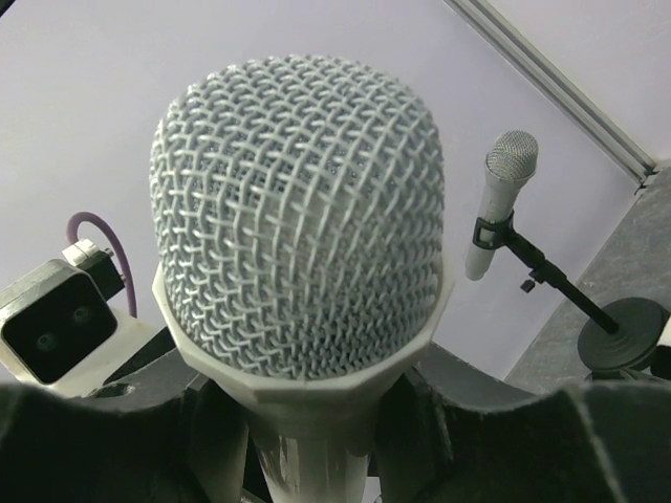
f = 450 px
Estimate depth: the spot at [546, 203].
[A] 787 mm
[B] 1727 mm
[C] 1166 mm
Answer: A
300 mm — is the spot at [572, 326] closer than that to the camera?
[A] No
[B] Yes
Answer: A
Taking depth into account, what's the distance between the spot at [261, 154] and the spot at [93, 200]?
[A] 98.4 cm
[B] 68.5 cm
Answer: B
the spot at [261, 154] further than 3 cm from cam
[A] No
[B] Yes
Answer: B
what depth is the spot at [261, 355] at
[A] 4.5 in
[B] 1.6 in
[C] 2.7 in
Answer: C
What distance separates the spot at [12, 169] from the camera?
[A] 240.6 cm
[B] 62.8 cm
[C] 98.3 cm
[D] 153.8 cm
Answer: B
